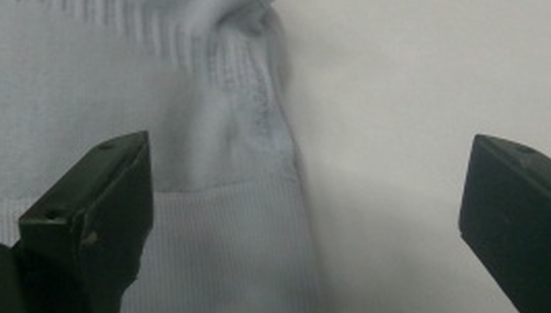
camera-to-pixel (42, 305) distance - 68 mm.
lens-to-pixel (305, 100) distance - 198 mm.
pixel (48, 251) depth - 65 mm.
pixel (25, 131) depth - 137 mm.
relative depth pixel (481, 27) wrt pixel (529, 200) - 136 mm.
